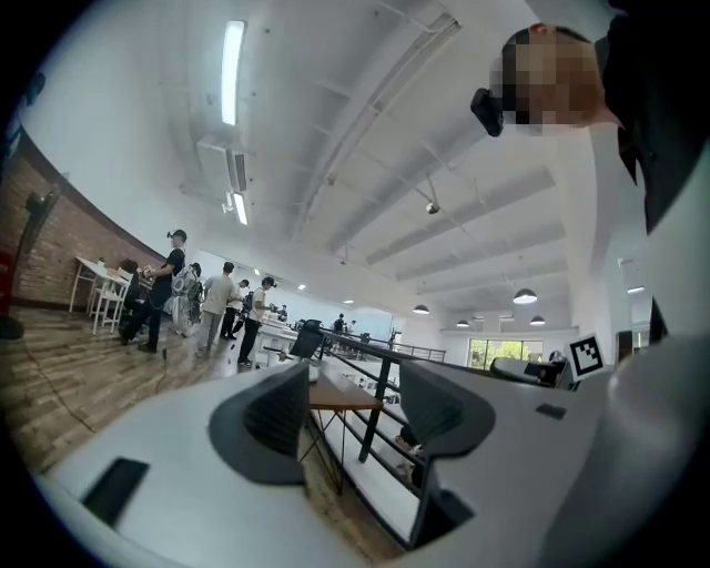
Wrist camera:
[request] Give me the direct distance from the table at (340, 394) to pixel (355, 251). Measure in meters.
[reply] roughly 4.839 m
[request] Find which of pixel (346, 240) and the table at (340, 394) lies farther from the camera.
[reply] pixel (346, 240)
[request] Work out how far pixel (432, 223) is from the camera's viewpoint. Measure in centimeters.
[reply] roughly 348.3 cm
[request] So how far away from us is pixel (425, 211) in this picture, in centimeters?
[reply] roughly 318.1 cm
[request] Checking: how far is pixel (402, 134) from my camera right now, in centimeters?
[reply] roughly 182.0 cm
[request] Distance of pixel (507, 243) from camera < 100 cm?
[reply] no
